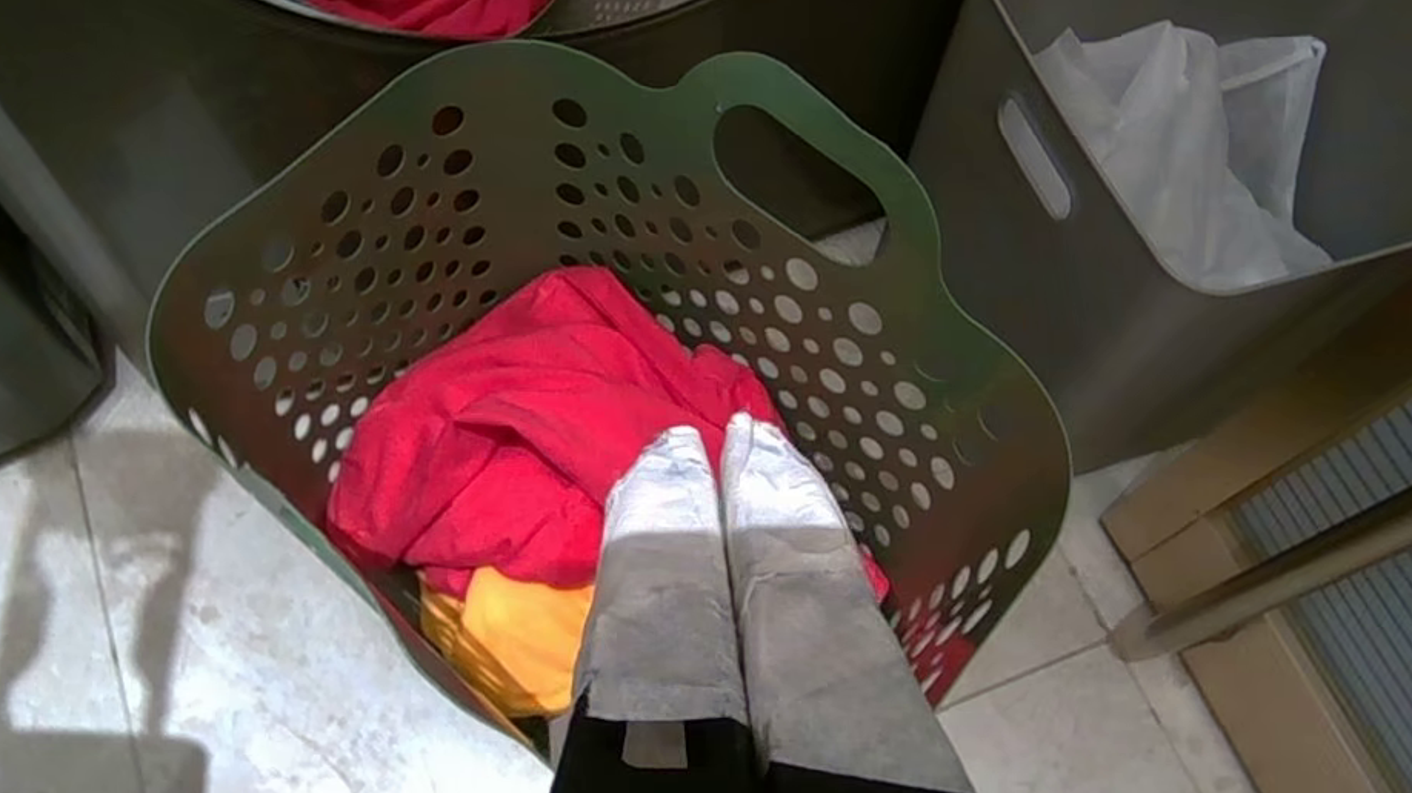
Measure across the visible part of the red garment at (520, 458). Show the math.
Physical size ≈ 21.0 cm
Endpoints: (394, 563), (669, 335)
Apparent size = √((669 - 394)² + (563 - 335)²) = 357 px
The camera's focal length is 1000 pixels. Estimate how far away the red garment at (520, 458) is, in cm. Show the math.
Depth = focal length × physical size / apparent size = 1000 × 21.0 / 357 = 58.8 cm
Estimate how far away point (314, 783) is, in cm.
64.7
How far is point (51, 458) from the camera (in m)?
0.72
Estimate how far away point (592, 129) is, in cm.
53.4
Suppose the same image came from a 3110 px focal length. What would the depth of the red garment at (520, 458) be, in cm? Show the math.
Depth = focal length × physical size / apparent size = 3110 × 21.0 / 357 = 182.9 cm
